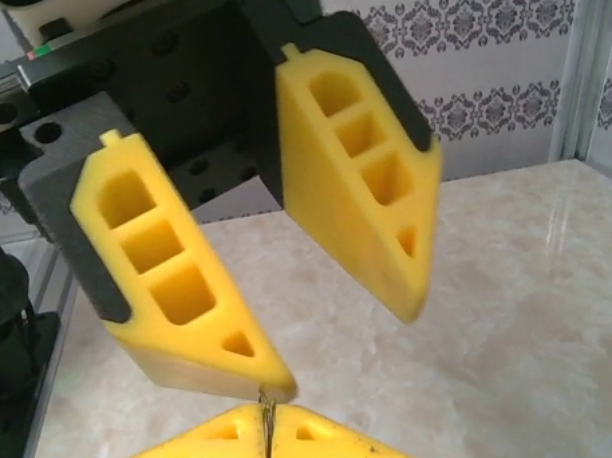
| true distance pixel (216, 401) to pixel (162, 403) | 4.7cm. |
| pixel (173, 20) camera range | 12.4cm. |
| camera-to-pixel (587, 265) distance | 57.3cm. |
